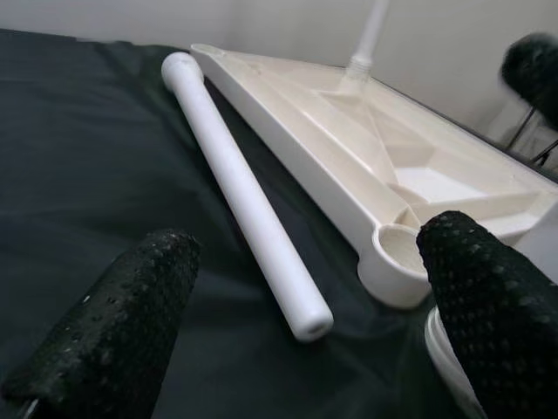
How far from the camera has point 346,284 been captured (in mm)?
235

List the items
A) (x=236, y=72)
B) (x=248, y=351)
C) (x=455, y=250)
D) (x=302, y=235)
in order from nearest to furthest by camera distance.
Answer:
(x=455, y=250) → (x=248, y=351) → (x=302, y=235) → (x=236, y=72)

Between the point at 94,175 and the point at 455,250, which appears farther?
the point at 94,175

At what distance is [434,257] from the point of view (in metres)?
0.092

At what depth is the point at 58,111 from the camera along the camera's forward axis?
1.118 feet

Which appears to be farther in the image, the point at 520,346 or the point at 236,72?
the point at 236,72

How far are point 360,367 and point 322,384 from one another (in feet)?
0.086

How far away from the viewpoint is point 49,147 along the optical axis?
290mm

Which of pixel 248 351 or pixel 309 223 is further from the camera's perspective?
pixel 309 223

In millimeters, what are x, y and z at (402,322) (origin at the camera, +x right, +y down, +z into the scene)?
(76, 71, 221)

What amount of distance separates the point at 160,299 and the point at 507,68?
5.07 inches

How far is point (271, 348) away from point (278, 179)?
6.61 inches

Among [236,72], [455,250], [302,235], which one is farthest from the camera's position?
[236,72]

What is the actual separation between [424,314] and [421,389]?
0.054 m

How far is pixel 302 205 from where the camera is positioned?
0.292m

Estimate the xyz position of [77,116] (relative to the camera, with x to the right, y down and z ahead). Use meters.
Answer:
(-0.198, -0.089, 0.341)

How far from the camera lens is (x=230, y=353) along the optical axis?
178 mm

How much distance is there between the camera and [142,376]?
0.064 m

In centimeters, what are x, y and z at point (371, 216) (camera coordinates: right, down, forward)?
(6.3, 0.6, 24.8)

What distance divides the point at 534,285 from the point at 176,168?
11.05 inches

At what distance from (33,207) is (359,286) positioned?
22.2 centimetres

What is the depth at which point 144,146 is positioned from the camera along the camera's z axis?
0.324 metres

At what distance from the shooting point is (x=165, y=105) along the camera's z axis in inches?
15.78
